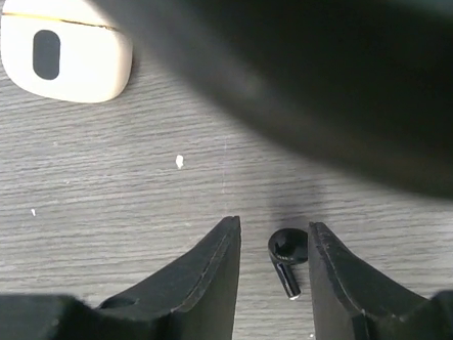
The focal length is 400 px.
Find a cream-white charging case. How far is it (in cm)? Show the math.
Location: (64, 51)
Endpoints: (1, 32), (131, 53)
Apparent span = sqrt((131 - 1)^2 + (53 - 32)^2) = 132 px
True span ≈ 5.0 cm
Distance from the camera = focal length * true span / apparent span = 400 * 5.0 / 132 = 15.2 cm
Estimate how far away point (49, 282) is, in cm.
19.7
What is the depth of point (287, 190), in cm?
17.1
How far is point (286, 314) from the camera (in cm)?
17.9
